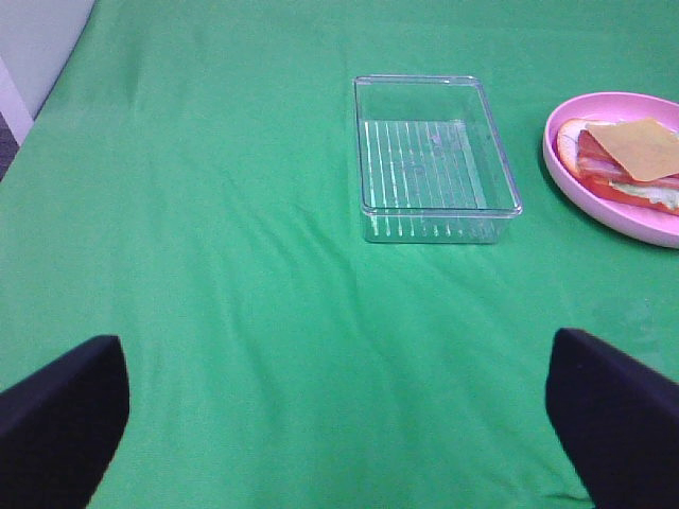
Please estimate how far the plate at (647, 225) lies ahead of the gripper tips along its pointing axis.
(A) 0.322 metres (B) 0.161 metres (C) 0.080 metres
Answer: (A) 0.322 metres
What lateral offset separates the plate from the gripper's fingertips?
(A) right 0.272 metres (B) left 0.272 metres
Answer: (A) right 0.272 metres
